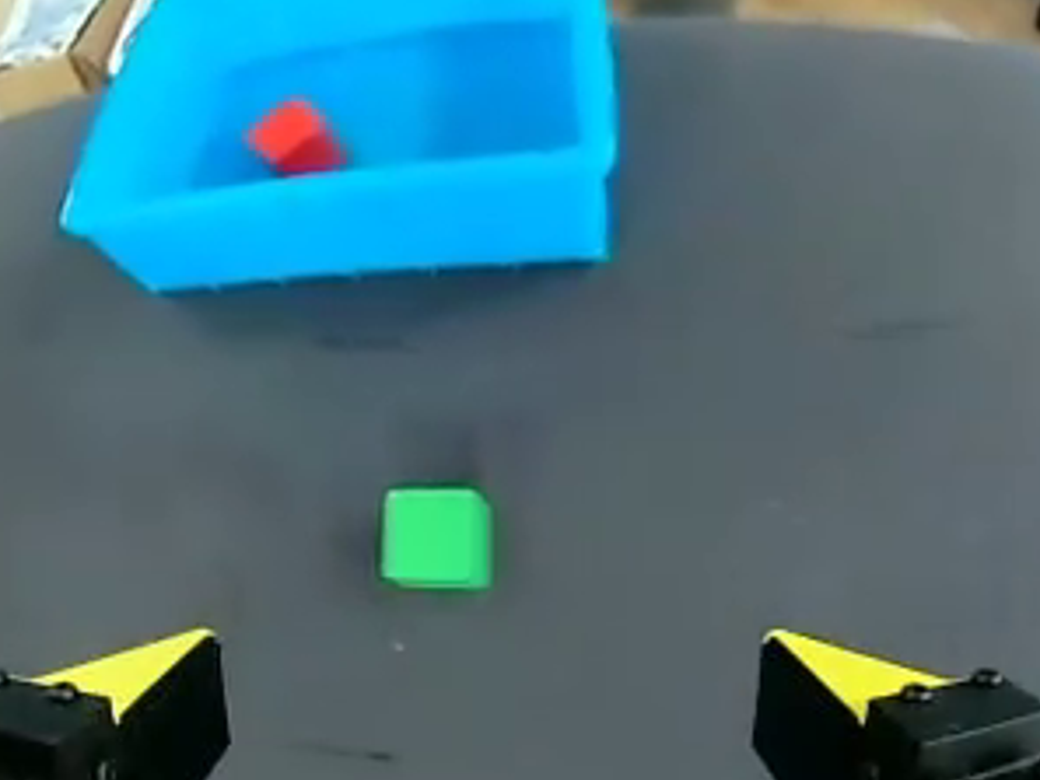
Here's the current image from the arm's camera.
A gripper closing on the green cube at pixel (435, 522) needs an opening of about 3.4 cm.
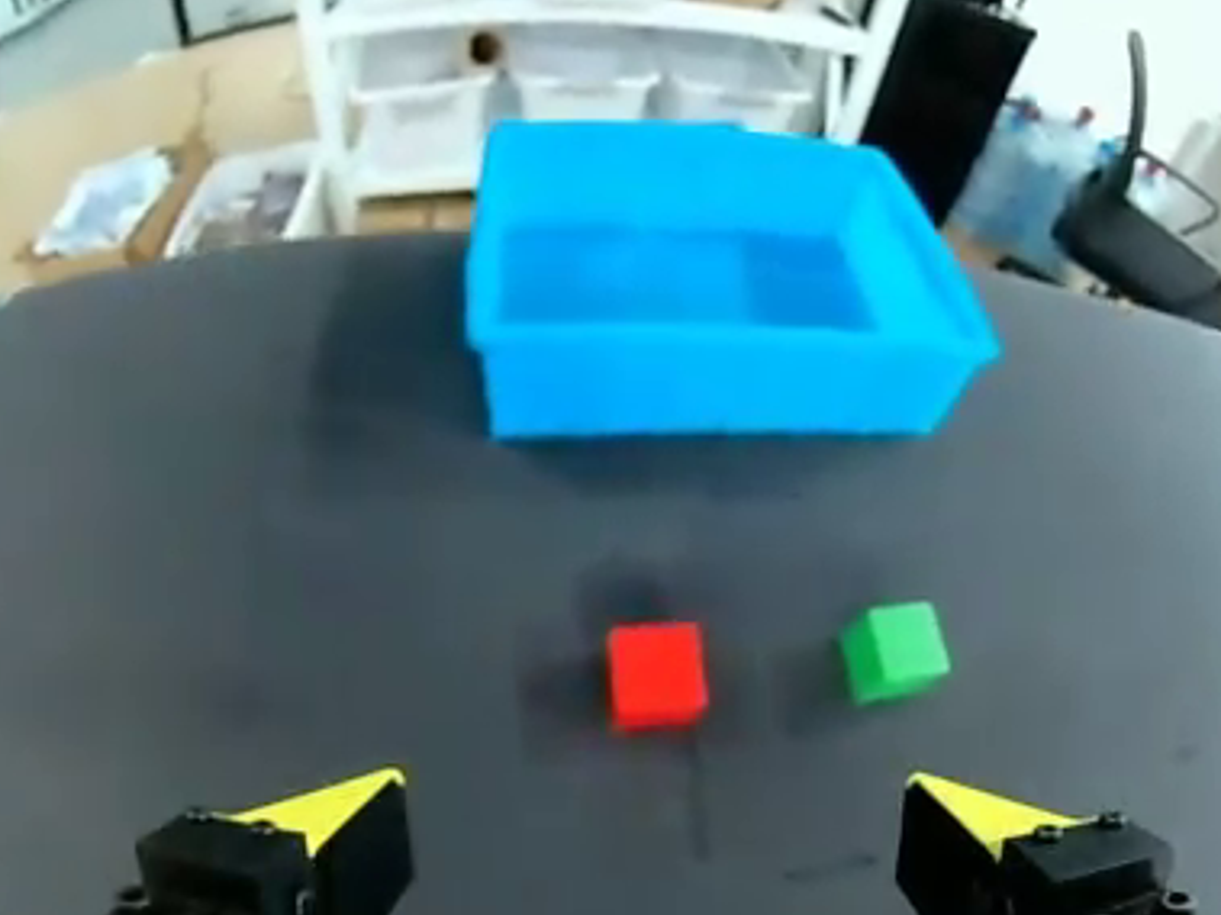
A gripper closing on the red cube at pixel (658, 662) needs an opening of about 3.2 cm.
